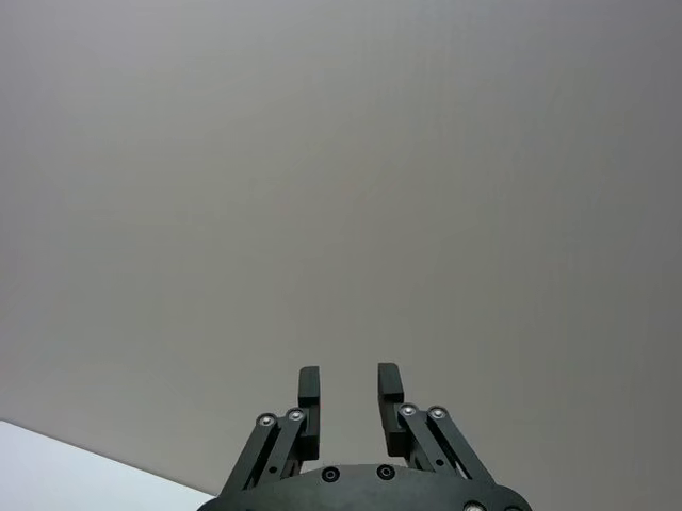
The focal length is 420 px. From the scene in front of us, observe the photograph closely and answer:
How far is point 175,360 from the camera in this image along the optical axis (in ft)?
1.41

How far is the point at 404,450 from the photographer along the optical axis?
13.8 centimetres

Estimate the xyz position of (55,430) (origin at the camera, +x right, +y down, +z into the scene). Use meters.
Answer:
(-0.338, 0.209, 0.497)

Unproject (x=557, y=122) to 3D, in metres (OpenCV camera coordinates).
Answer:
(0.153, -0.093, 0.291)

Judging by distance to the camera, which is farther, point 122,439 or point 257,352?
point 122,439

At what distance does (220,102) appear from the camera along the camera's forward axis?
0.39 meters

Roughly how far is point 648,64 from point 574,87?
0.04 m

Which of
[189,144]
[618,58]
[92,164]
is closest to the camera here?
[618,58]

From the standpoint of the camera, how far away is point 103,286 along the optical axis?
0.45 metres

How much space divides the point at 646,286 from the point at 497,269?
0.10 metres

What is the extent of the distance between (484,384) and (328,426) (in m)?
0.14

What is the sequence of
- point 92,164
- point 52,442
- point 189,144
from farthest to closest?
point 52,442
point 92,164
point 189,144

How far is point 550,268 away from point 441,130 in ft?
0.43

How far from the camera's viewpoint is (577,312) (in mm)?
296

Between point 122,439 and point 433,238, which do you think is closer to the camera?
point 433,238

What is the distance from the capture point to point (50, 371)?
493 millimetres

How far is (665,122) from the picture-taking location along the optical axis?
0.884 feet

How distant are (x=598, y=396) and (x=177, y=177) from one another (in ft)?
1.32

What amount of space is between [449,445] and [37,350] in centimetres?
54.3

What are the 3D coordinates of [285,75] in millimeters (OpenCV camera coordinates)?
(-46, -157, 361)

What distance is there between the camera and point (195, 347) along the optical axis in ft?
1.37

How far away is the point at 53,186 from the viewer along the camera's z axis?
0.47 meters

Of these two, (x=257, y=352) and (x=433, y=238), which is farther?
(x=257, y=352)
